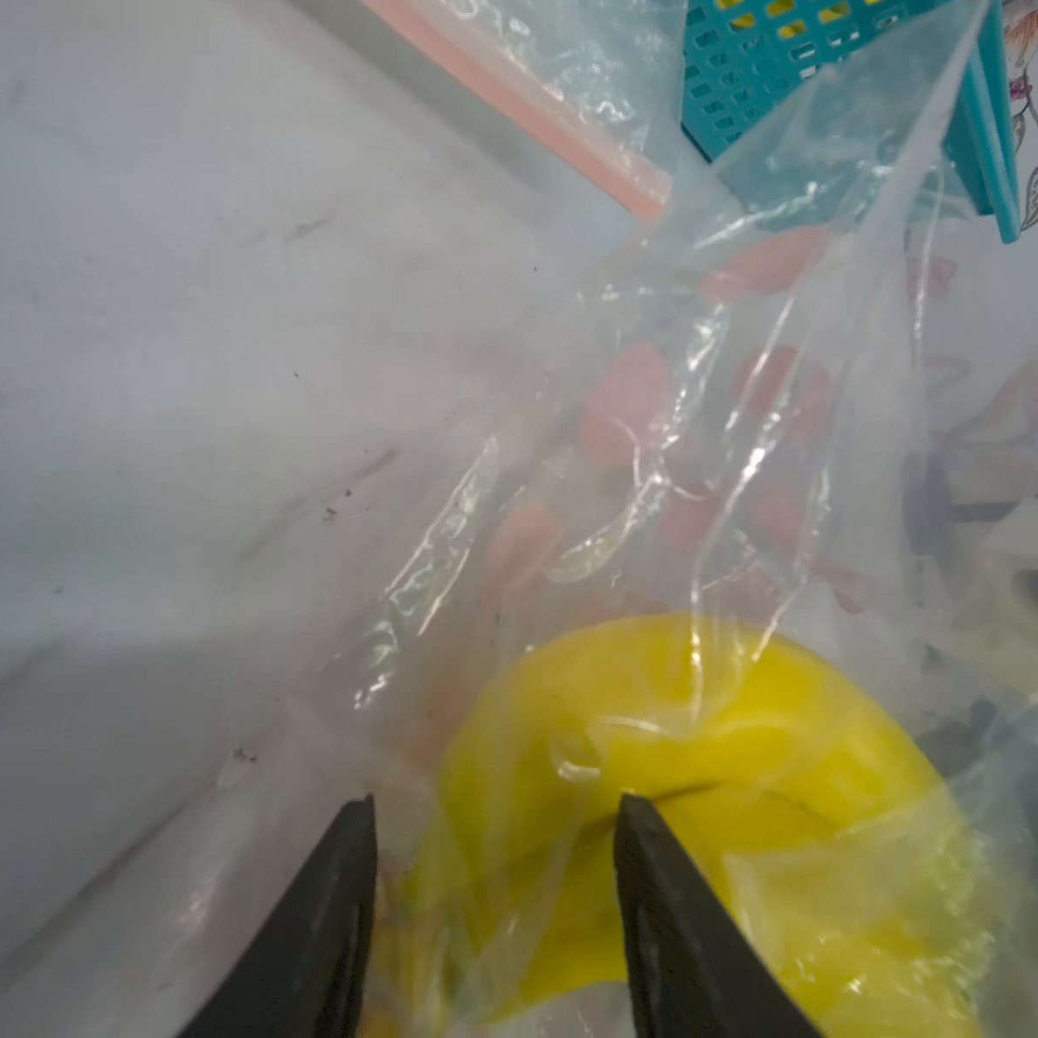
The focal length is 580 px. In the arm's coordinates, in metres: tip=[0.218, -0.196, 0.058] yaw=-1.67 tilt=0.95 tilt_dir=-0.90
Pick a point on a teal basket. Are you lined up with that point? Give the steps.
Teal basket: at (759, 45)
Going straight down, the gripper lands at: (348, 771)
Gap right in the image ≈ 0.135 m
Gap up in the image ≈ 0.225 m
Image right, in the arm's axes = (cos(yaw), sin(yaw)) = (cos(-1.67), sin(-1.67)) = (-0.099, -0.995)
Image up, in the arm's axes = (-sin(yaw), cos(yaw)) = (0.995, -0.099)
Move = gap right * image right + gap up * image up = 0.135 * (-0.099, -0.995) + 0.225 * (0.995, -0.099) = (0.211, -0.157) m
New position = tip + move = (0.218, -0.196) + (0.211, -0.157) = (0.429, -0.353) m
Distance to move = sqrt(0.211^2 + (-0.157)^2) = 0.263 m
Lined up (within 0.02 m)? 0.263 >= 0.02, so no
